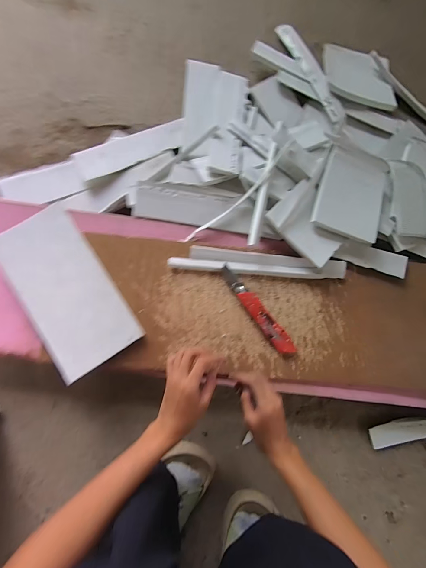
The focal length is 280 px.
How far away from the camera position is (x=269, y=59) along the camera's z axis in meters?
0.611

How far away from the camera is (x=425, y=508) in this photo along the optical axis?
0.520 m

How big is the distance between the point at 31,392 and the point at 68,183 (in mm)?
386

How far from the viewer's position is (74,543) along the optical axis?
256mm

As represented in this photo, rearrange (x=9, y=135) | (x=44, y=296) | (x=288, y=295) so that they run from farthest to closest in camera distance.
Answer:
(x=9, y=135) > (x=288, y=295) > (x=44, y=296)

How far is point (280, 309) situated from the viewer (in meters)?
0.493

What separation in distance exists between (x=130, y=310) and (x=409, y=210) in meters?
0.537

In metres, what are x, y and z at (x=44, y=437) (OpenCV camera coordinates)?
(-0.300, 0.275, 0.485)

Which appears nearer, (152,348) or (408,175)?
(152,348)

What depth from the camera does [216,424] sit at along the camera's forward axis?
511 millimetres

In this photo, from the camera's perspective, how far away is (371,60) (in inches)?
24.31

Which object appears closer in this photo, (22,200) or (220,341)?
(220,341)

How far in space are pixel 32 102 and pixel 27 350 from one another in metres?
0.524

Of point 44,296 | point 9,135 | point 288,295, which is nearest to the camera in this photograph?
point 44,296

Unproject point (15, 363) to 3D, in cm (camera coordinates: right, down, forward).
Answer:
(-33.9, 13.9, 47.1)

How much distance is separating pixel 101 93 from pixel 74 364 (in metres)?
0.562

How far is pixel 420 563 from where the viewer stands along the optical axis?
0.496 meters

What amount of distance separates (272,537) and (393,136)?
76.0cm

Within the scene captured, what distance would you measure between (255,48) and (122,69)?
0.944ft

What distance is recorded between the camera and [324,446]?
521 mm

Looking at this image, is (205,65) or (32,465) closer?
(32,465)

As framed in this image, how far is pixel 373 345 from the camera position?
504 millimetres

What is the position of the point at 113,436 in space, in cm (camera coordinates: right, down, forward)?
(-18.2, 28.0, 49.6)
